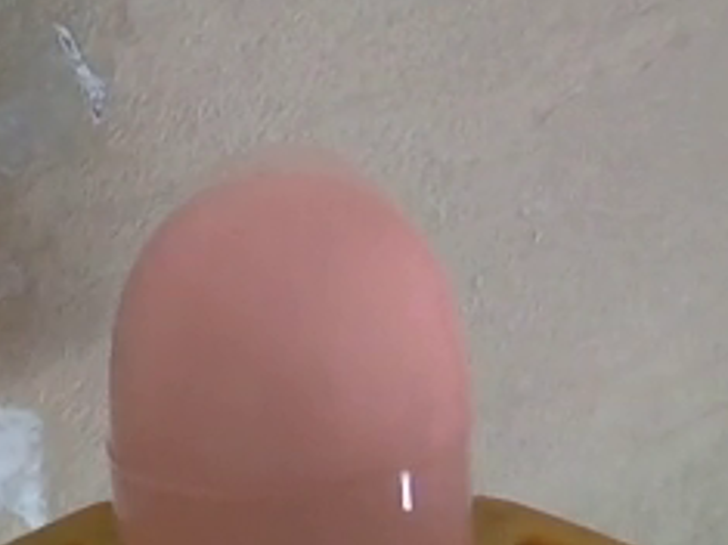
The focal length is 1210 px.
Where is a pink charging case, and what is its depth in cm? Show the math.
Position in the image: (292, 379)
Edges: (120, 523), (473, 518)
Size in pixels = sqrt((473 - 120)**2 + (523 - 518)**2) = 353 px
True size ~ 2.0 cm
Distance from the camera = focal length * true size / size in pixels = 1210 * 2.0 / 353 = 6.9 cm
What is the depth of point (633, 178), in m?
0.203
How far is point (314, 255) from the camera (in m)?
0.067
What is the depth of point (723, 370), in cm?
21.5
